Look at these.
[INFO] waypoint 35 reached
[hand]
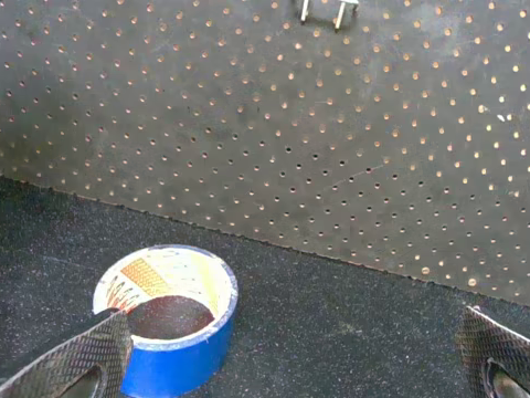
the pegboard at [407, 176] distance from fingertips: 27.0 cm
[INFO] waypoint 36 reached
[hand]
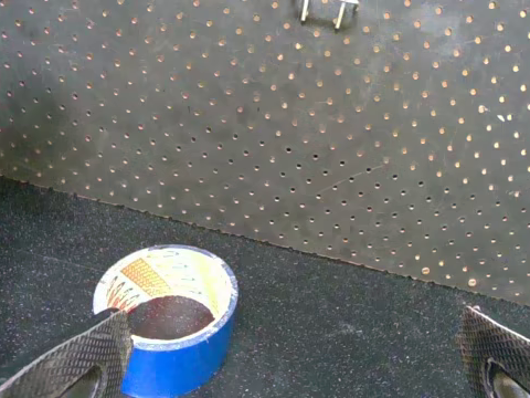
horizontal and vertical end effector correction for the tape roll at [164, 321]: 10.1 cm left, then 13.4 cm down
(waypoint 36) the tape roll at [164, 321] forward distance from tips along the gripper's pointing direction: 12.2 cm
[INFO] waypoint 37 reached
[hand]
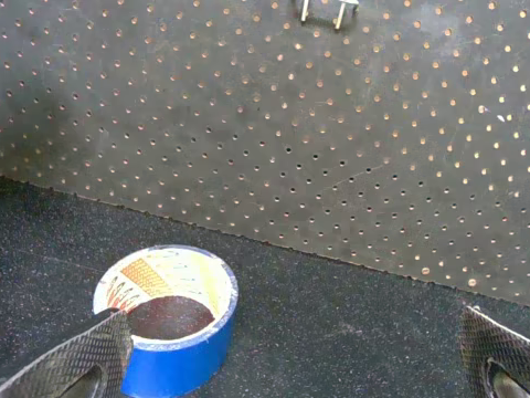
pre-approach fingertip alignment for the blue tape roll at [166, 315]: 10.1 cm left, then 13.3 cm down
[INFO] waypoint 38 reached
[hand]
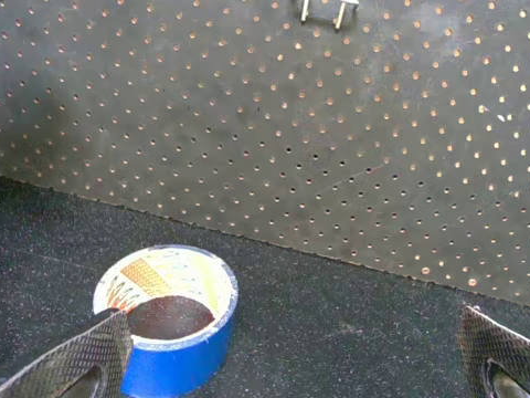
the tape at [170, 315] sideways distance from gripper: 9.8 cm left
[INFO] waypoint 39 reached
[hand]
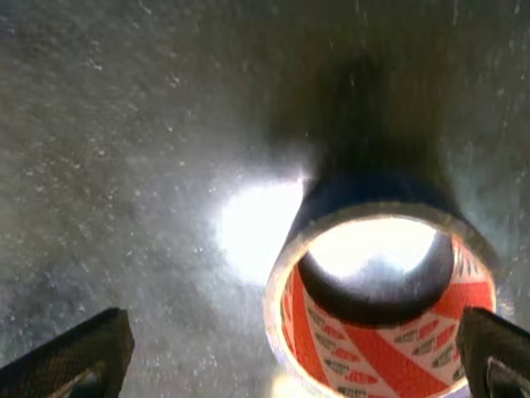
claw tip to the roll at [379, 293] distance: 9.7 cm
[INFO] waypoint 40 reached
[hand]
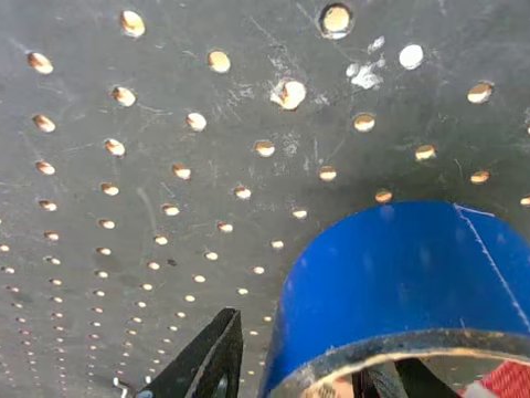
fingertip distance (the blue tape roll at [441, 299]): 4.4 cm
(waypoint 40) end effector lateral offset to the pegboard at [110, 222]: 6.3 cm left
